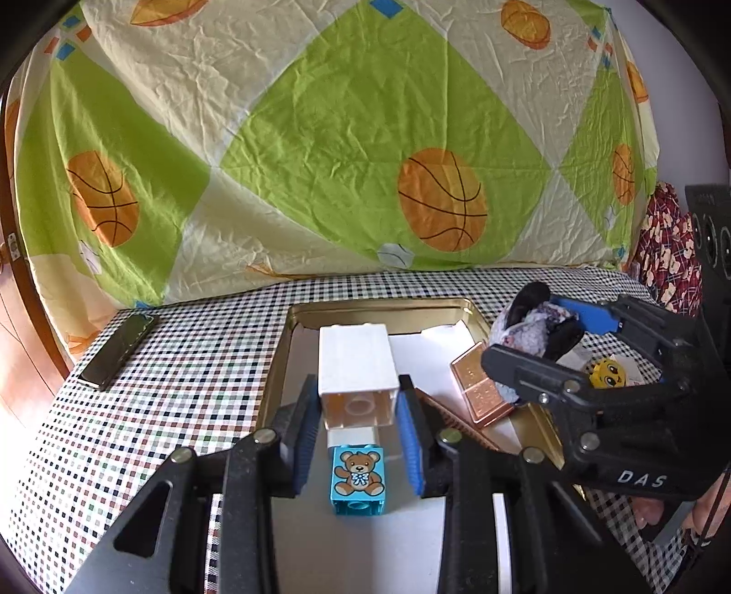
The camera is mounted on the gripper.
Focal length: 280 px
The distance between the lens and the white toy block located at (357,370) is 11 centimetres.
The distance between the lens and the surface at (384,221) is 38 centimetres.
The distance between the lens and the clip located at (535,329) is 12 centimetres.
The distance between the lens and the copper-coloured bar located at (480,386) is 21 centimetres.
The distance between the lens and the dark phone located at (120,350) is 28 centimetres.
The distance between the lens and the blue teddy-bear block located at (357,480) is 14 centimetres.
